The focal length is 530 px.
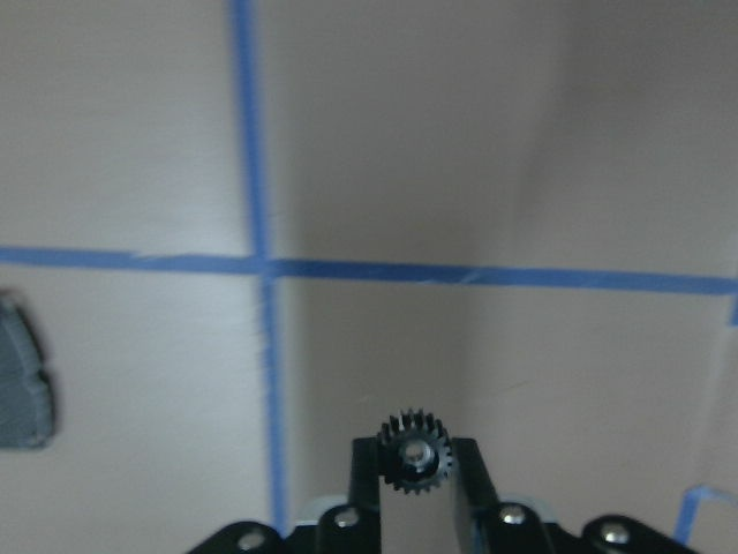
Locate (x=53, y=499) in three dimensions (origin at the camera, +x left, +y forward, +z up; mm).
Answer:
(187, 313, -129)

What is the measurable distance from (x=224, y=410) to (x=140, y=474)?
0.068m

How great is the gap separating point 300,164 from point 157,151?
6.7 cm

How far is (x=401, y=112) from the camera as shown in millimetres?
245

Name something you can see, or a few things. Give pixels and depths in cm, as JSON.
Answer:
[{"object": "small black toothed bearing gear", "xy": [419, 453], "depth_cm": 14.8}]

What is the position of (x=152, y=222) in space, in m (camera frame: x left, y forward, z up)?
(0.107, 0.261, 0.028)

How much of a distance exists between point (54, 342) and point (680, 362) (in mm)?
331

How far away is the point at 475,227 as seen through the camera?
0.858ft

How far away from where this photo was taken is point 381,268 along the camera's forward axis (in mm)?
268

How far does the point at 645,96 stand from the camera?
24.2cm

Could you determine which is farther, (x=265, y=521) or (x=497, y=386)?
(x=265, y=521)

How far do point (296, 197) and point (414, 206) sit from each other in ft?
0.186

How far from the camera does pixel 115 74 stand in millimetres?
240

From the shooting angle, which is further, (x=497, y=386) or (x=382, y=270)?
(x=497, y=386)

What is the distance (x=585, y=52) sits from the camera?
0.776 feet

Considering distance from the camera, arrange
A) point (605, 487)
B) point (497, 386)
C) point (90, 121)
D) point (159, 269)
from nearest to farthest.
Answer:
point (90, 121)
point (159, 269)
point (497, 386)
point (605, 487)

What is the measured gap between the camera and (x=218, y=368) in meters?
0.286

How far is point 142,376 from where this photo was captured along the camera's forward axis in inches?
11.32
